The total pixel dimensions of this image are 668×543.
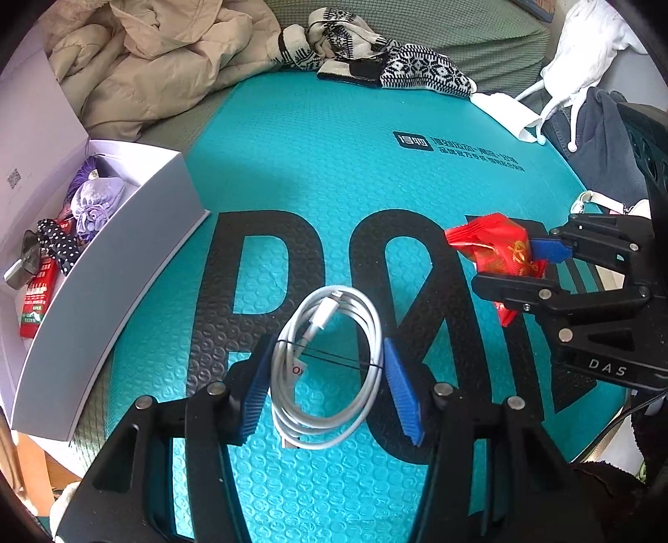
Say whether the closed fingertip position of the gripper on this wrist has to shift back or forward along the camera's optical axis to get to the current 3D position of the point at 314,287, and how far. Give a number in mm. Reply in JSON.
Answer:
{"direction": "forward", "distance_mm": 25}

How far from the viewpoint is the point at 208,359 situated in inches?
5.00

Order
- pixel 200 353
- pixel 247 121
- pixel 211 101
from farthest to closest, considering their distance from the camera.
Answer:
pixel 211 101 → pixel 247 121 → pixel 200 353

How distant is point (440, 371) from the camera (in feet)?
0.433

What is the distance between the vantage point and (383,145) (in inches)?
9.48

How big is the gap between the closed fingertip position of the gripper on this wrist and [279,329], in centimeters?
3.0

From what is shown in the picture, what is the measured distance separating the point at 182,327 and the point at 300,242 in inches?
3.77

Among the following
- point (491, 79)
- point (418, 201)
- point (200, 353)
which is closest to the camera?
point (200, 353)

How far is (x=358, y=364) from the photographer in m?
0.133

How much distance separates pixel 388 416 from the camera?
0.117 m

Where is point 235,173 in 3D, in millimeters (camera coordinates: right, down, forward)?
(-84, -85, 209)

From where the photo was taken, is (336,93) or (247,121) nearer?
(247,121)

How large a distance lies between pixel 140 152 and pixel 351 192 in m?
0.180

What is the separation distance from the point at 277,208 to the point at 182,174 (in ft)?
0.249

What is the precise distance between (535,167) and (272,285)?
1.312 feet

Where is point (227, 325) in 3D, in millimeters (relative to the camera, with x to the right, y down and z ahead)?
(-60, 32, 139)

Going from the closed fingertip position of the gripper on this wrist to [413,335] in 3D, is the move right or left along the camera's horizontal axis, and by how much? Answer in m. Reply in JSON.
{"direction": "right", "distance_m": 0.050}

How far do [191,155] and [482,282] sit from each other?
285 millimetres

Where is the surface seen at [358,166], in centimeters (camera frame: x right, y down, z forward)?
(2.6, -9.3, 21.9)

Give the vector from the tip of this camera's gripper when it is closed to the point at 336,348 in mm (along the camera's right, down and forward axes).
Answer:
(4, 8, 6)

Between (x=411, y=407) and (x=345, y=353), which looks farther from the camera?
(x=345, y=353)

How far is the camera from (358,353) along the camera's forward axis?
0.445 ft

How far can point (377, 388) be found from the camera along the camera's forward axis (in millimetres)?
105

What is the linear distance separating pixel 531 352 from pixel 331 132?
0.277 metres

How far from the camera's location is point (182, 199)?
0.494ft

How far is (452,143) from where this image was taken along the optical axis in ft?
0.862

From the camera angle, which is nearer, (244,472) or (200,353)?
(244,472)
